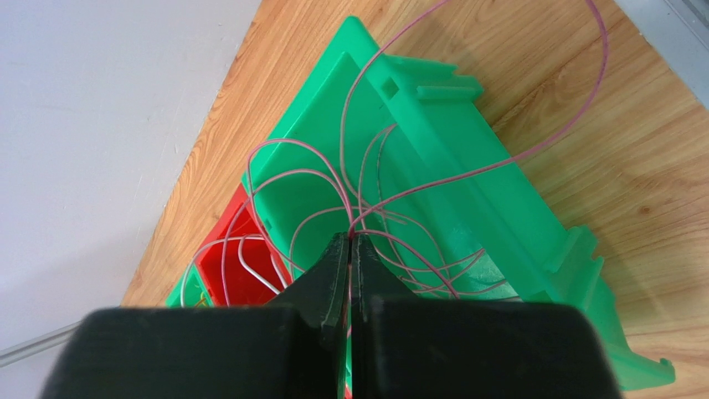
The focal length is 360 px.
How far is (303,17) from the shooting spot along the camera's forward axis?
0.26 m

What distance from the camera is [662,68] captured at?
0.14 m

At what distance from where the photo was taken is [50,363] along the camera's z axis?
84.0 centimetres

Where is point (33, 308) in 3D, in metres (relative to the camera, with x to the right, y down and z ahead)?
(-0.584, 0.203, 0.653)

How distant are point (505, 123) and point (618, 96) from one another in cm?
4.8

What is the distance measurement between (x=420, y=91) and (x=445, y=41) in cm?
8.2

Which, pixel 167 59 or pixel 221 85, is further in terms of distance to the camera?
pixel 221 85

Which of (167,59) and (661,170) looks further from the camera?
(167,59)

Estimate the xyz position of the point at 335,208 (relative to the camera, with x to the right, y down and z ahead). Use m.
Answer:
(-0.009, 0.007, 0.226)

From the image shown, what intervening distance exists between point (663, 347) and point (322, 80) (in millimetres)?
191

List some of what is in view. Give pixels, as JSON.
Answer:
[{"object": "pink cable", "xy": [437, 183]}, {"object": "green bin", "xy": [533, 241]}]

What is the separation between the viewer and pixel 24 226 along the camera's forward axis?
410 millimetres

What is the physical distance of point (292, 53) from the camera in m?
0.28

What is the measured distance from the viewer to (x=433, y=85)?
14.8 centimetres

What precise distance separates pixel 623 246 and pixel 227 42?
1.055 ft

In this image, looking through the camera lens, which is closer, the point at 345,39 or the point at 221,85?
the point at 345,39

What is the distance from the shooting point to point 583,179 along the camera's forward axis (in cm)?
16.4

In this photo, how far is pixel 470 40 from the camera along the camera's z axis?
18.6 centimetres
